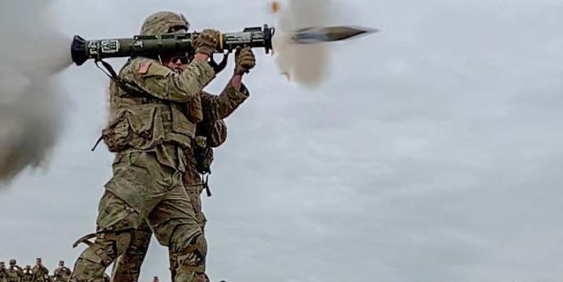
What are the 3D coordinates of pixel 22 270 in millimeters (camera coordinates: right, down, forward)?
(-9707, 4858, 29431)

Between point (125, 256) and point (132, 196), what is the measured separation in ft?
3.55

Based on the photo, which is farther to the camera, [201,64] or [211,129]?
[211,129]

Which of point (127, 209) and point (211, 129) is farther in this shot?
point (211, 129)

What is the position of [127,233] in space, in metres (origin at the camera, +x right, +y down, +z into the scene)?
(-1.70, 1.02, 8.74)

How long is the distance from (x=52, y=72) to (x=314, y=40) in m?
3.17

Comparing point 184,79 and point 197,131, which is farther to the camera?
point 197,131

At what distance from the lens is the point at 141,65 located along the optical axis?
28.9ft

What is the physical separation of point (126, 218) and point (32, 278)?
74.5 feet

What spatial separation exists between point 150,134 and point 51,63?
1.62 m

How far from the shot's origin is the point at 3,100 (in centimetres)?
901

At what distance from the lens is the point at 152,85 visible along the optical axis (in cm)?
871

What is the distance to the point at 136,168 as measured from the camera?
347 inches

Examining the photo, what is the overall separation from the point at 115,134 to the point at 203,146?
1.67 metres

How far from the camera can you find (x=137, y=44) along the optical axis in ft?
30.2

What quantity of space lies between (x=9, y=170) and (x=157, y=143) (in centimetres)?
204

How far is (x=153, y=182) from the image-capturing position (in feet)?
28.9

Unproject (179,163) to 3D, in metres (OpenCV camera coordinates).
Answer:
(-1.18, 0.26, 9.09)

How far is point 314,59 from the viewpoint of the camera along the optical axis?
9.81 m

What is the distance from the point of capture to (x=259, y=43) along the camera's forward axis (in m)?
9.35

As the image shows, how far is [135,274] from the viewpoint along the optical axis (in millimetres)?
9447
